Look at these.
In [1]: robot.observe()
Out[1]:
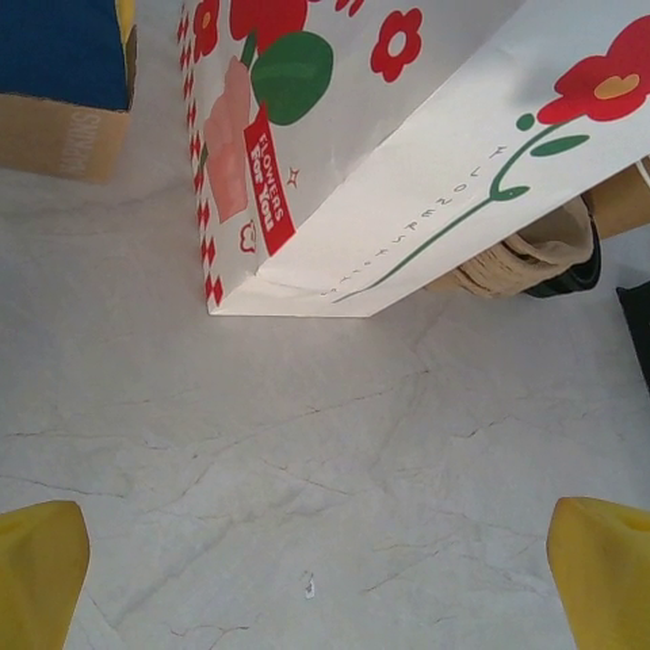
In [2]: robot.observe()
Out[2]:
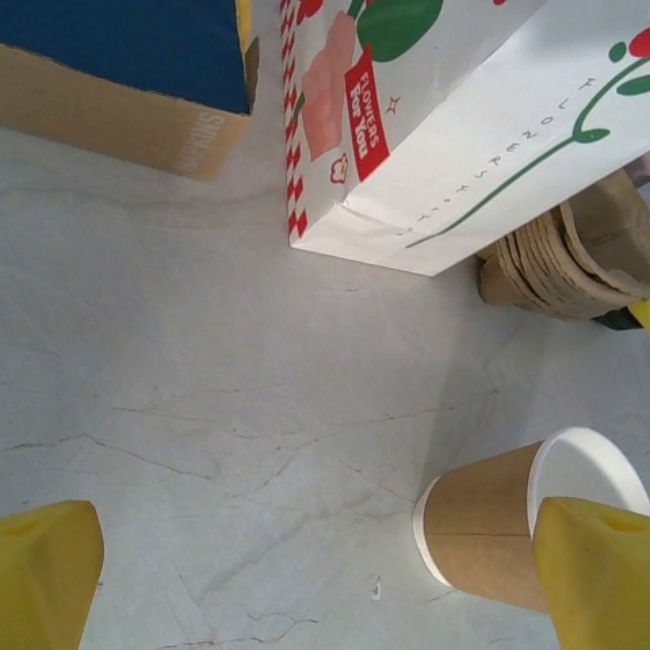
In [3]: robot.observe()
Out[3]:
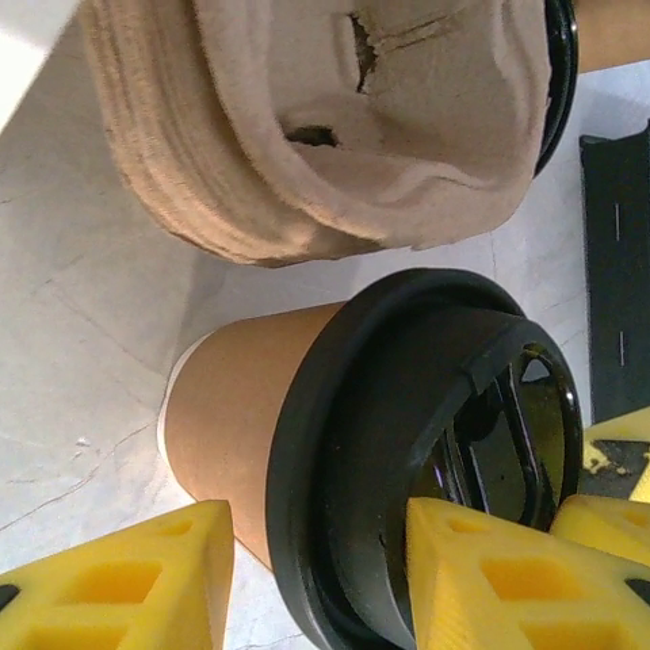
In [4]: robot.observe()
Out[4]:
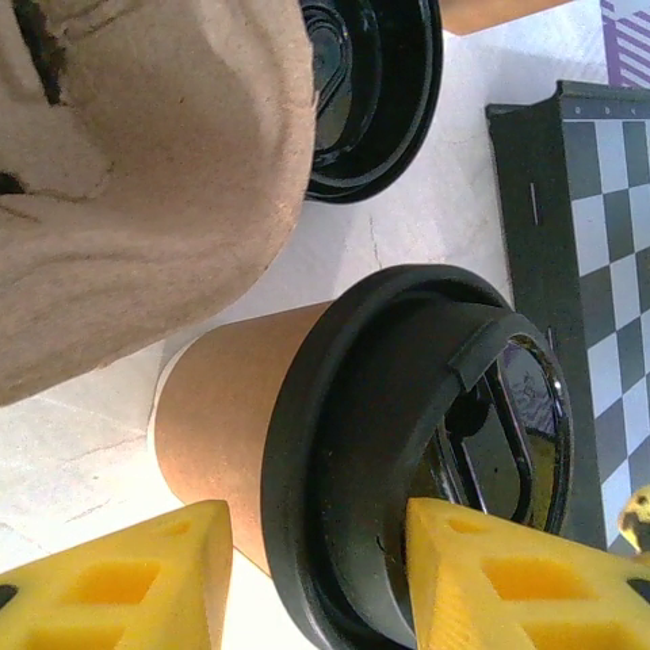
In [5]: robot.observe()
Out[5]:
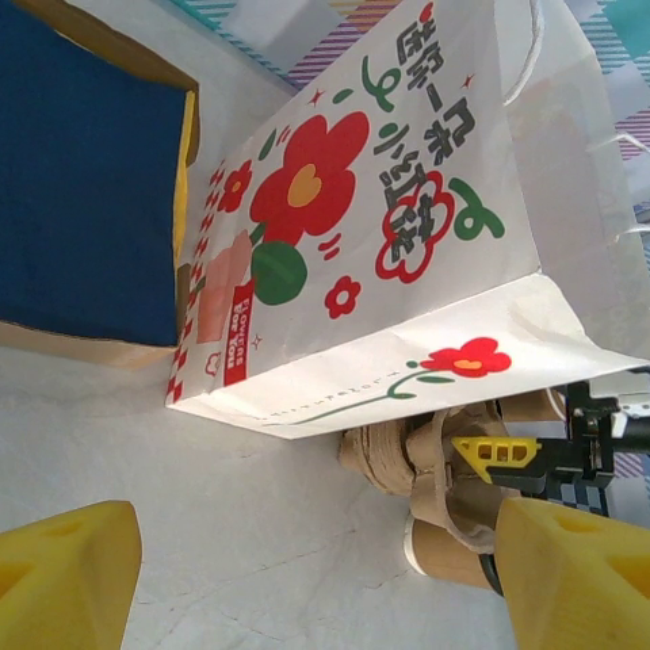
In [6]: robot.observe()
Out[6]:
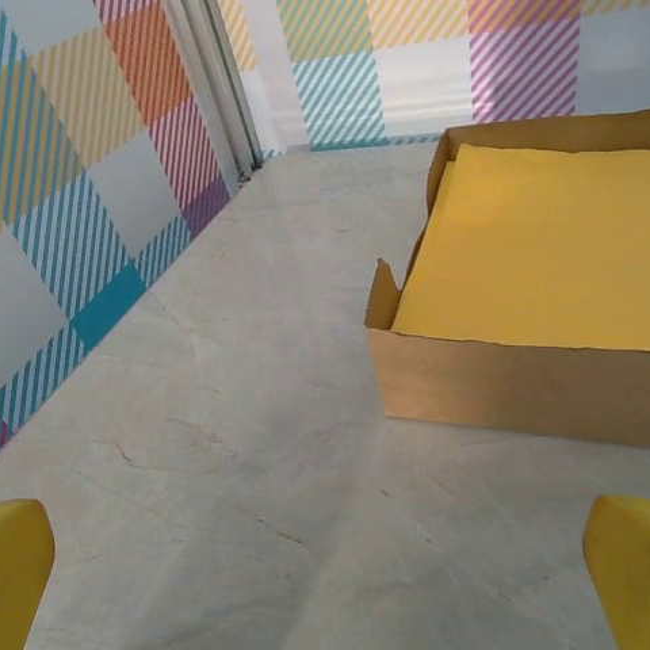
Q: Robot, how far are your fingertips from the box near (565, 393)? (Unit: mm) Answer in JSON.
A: {"estimate_mm": 148}
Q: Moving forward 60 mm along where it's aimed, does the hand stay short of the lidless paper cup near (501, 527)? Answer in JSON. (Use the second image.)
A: {"estimate": true}
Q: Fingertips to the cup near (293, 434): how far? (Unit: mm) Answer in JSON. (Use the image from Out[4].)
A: {"estimate_mm": 18}
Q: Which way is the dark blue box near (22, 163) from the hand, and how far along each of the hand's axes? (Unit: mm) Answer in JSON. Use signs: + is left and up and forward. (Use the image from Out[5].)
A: {"left_mm": 166, "up_mm": 24, "forward_mm": 244}
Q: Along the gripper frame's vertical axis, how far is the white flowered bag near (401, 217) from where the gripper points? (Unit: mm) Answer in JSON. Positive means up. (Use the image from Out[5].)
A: {"up_mm": 13}
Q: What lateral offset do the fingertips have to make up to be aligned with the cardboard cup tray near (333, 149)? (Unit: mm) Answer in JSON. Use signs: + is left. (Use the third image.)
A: {"left_mm": -5}
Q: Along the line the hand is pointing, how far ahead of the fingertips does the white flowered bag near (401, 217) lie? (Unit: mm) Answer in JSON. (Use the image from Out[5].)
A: {"estimate_mm": 164}
